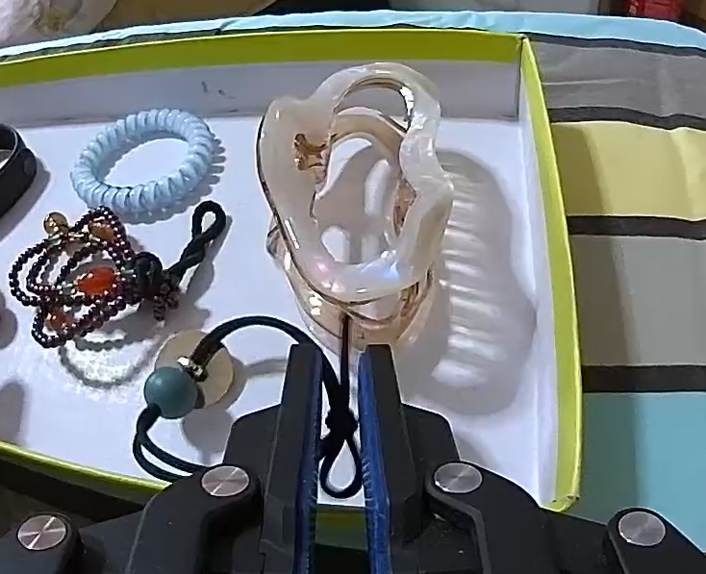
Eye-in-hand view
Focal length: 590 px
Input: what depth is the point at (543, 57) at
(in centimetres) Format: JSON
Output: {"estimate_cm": 22.3}
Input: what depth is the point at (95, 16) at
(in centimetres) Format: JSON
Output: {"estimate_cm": 56.9}
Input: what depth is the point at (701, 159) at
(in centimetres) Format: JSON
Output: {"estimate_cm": 18.3}
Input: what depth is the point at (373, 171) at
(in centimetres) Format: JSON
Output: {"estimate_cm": 19.4}
